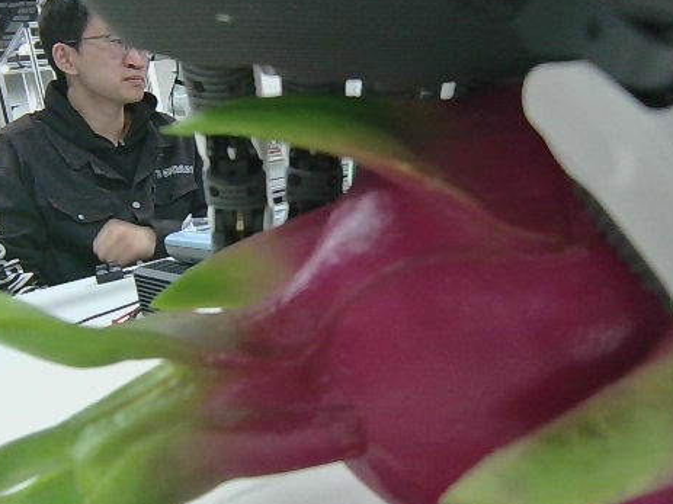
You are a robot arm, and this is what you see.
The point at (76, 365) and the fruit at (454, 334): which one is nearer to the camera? The fruit at (454, 334).
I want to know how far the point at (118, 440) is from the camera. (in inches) 4.4 in.
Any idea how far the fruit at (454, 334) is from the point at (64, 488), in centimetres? 7.7 cm.
